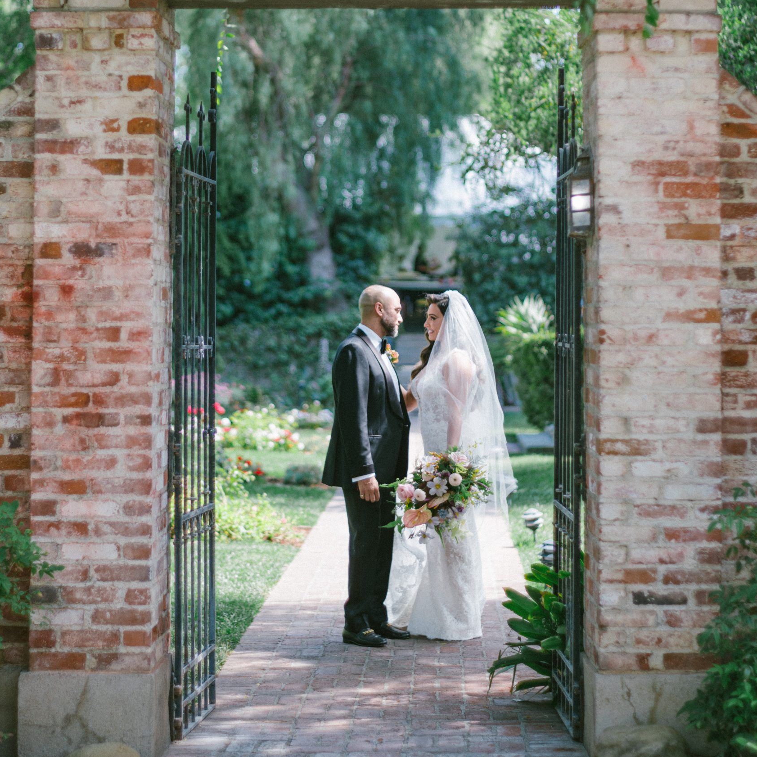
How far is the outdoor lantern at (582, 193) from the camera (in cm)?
406.2
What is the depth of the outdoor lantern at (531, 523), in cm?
827.7
